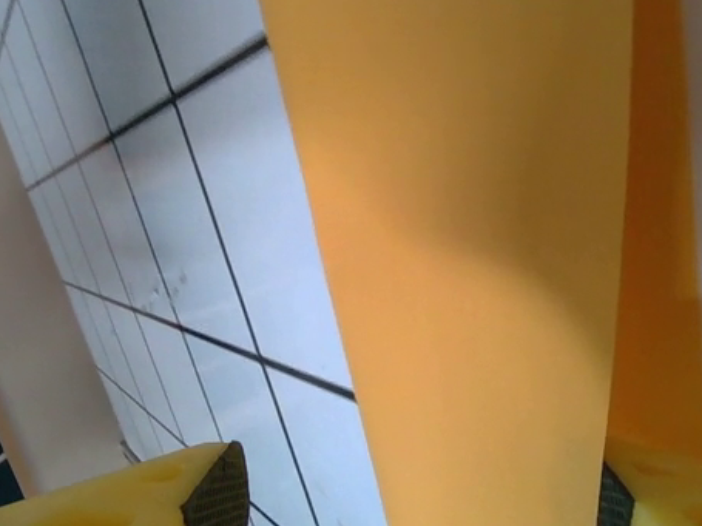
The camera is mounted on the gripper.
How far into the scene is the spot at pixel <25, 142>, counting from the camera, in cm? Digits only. 53.6
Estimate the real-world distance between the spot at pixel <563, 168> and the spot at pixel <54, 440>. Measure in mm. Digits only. 757
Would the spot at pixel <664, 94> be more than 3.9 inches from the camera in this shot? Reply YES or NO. NO.
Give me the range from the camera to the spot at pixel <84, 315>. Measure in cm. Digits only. 62.0
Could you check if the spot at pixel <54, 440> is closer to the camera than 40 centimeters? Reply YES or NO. NO.
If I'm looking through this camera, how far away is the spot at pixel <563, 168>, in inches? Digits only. 3.5
